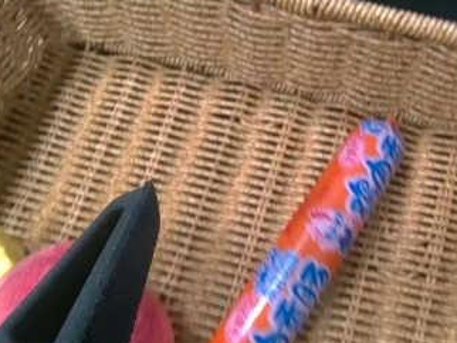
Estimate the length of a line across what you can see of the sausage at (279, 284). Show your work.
True span ~ 2.7 cm
Endpoints: (259, 271), (312, 305)
Apparent span = sqrt((312 - 259)**2 + (305 - 271)**2) = 63 px
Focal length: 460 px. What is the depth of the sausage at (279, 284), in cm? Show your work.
Distance = focal length * true span / apparent span = 460 * 2.7 / 63 = 19.7 cm
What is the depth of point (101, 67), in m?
0.256
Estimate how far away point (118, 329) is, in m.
0.100
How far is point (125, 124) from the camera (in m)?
0.246
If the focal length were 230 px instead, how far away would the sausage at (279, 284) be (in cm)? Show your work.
Distance = focal length * true span / apparent span = 230 * 2.7 / 63 = 9.9 cm
